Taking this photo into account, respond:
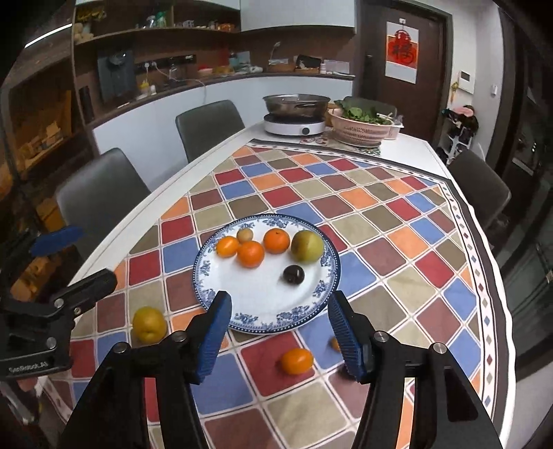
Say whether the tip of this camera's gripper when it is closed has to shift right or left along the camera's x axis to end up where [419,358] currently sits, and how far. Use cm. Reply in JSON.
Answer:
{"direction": "right", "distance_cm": 5.2}

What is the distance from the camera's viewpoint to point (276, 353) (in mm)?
226

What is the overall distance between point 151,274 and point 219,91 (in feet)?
4.765

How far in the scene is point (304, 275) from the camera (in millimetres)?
284

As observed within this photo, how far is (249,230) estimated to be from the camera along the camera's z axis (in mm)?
343

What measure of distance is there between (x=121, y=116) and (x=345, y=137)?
98.2 cm

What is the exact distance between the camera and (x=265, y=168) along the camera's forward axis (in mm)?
552

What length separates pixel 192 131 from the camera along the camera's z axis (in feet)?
2.499

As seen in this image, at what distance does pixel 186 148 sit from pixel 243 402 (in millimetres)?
865

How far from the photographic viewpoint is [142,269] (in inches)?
12.49

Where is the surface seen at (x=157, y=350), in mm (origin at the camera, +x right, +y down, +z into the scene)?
(-46, 42, 63)

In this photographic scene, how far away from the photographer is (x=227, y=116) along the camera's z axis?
889mm

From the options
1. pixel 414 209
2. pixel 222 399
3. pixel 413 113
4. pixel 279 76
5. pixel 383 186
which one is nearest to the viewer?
pixel 222 399

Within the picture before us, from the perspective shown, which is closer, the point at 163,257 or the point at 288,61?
the point at 163,257

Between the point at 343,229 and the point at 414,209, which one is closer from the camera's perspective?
the point at 343,229

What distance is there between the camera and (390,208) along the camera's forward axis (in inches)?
16.43

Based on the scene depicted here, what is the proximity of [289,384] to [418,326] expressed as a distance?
189 millimetres

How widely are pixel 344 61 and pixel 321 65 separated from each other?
22.7 centimetres

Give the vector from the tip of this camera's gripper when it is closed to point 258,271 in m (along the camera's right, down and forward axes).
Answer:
(-0.033, 0.013, 0.180)

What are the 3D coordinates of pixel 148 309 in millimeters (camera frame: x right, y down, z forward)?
(-165, 90, 219)

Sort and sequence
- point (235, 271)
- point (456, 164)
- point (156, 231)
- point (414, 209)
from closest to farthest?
point (235, 271) < point (156, 231) < point (414, 209) < point (456, 164)

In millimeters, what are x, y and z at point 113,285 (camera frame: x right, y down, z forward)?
(-111, 32, 108)

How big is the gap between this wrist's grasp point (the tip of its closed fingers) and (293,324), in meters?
0.129

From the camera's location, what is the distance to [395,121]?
728mm

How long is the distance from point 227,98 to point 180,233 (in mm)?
1414

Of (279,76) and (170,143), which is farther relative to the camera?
(279,76)

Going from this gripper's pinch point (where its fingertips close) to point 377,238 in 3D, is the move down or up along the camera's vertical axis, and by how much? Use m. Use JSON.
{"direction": "up", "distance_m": 0.036}
